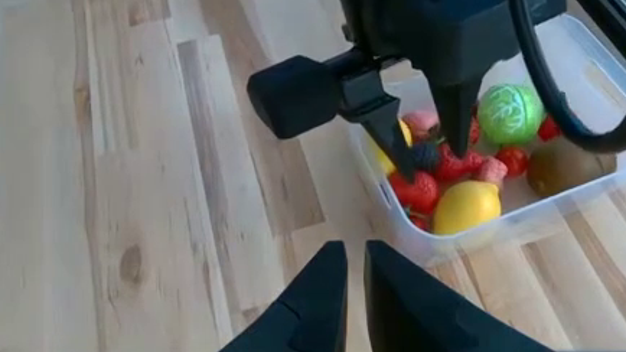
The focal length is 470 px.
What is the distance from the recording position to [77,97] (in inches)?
17.51

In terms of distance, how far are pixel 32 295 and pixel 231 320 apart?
0.154 metres

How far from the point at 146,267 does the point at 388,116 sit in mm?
216

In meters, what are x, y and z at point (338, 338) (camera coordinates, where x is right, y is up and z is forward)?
(0.004, -0.023, 0.067)

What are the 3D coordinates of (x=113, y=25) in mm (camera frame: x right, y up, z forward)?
(-210, 159, 493)

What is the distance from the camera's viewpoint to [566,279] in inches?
13.32

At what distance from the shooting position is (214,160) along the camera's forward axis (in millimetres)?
402

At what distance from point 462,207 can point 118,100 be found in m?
0.323

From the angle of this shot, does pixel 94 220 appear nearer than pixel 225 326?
No

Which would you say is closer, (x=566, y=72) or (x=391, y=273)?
(x=391, y=273)

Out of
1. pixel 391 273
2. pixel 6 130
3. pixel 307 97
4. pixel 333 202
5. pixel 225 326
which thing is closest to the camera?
pixel 391 273

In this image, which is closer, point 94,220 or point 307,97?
point 307,97

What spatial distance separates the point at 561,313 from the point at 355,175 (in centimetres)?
18.2

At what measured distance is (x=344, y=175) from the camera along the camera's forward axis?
390 mm

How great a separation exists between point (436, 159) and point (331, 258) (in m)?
0.279

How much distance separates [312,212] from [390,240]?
6.5cm

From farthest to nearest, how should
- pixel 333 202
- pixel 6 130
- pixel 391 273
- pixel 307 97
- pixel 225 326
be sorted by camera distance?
pixel 6 130
pixel 333 202
pixel 225 326
pixel 307 97
pixel 391 273

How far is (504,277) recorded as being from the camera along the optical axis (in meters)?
0.341

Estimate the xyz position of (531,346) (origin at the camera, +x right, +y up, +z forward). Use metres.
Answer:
(0.029, -0.023, 0.061)

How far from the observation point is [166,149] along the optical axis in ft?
1.346

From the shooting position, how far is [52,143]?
1.372ft

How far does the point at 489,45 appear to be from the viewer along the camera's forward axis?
219 mm

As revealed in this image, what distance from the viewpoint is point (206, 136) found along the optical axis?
0.416 m
